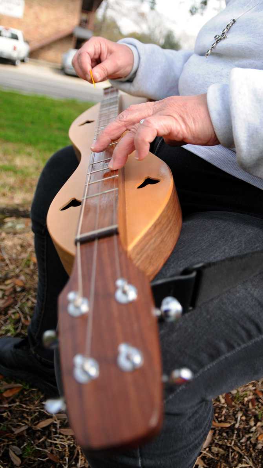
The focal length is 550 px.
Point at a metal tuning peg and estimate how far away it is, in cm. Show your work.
Pixel: (178, 376)
Endpoints: (162, 380), (193, 374)
Span in the image = sqrt((193 - 162)^2 + (380 - 374)^2) = 32 px
Physical span: about 3.0 cm
Depth = focal length * physical span / span in the image = 550 * 3.0 / 32 = 51.6 cm
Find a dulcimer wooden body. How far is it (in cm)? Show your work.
Pixel: (95, 279)
Endpoints: (112, 91), (112, 444)
Span in the image = 444 - 91 = 353 px
Physical span: about 36.2 cm
Depth = focal length * physical span / span in the image = 550 * 36.2 / 353 = 56.4 cm
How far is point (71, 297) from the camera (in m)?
0.538
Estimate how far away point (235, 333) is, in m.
0.676
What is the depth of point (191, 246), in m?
0.736
